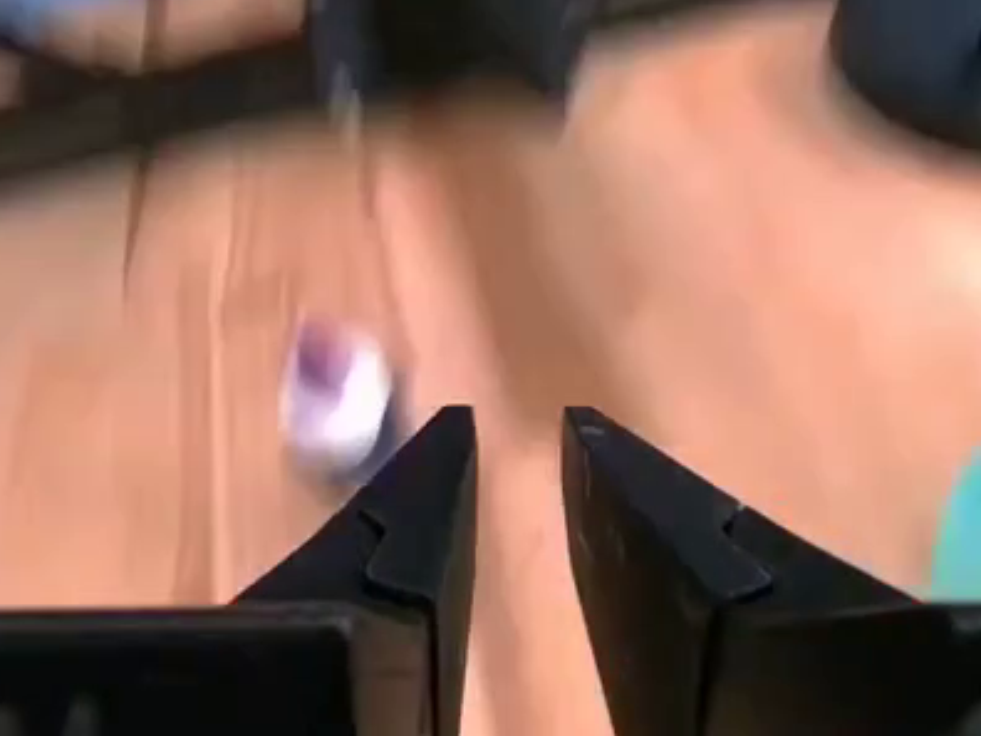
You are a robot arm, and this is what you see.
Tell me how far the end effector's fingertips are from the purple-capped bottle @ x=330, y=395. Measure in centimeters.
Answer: about 11.4 centimeters
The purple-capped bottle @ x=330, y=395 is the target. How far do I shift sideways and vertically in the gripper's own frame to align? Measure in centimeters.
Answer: left: 4.1 centimeters, down: 4.3 centimeters
